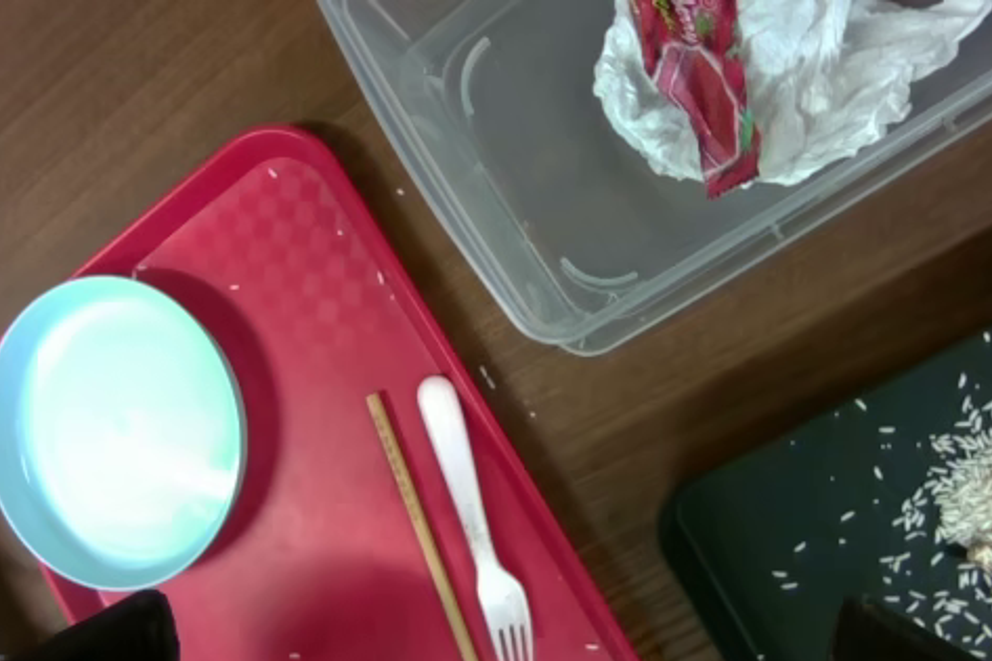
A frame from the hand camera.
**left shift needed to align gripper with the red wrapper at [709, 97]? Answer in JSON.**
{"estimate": false}

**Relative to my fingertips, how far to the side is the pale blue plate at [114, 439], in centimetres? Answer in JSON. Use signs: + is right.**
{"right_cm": -24.0}

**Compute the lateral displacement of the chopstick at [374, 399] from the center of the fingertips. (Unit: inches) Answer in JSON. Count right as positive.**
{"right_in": -2.8}

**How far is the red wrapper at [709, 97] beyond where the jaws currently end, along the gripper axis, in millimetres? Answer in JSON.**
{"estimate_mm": 244}

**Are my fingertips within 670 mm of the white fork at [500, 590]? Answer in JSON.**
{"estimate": true}

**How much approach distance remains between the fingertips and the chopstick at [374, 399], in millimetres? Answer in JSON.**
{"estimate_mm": 262}

